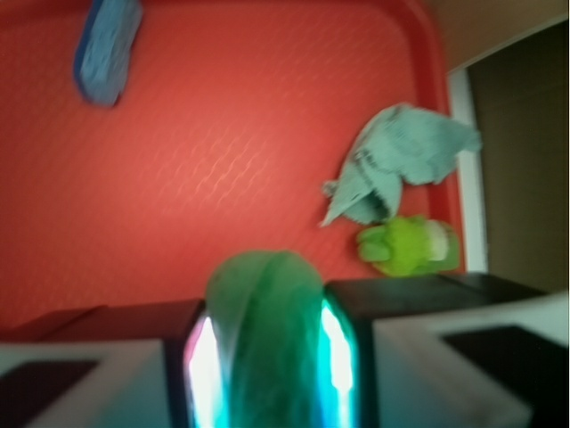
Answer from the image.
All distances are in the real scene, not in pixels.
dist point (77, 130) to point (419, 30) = 23.9 centimetres
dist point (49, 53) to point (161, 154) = 9.3 centimetres
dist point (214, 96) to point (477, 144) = 18.2 centimetres
